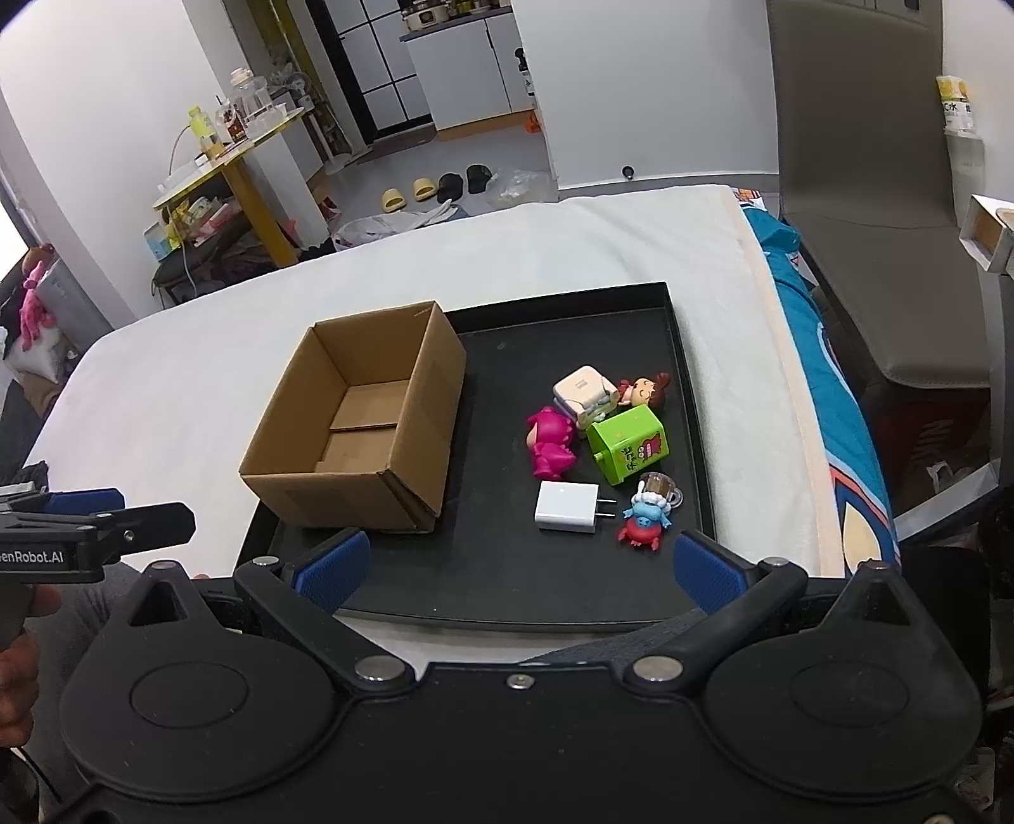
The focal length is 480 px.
Is the red toy at (551, 436)'s width under 6 centimetres? True or false? -> True
Could you tell me how far apart the red toy at (551, 436) and the black tray at (487, 570) really are? -> 11.8 centimetres
what is distance of the red toy at (551, 436) to the camera -> 38.5 centimetres
Which is at less depth: the black tray at (487, 570) or the cardboard box at (350, 444)? -> The black tray
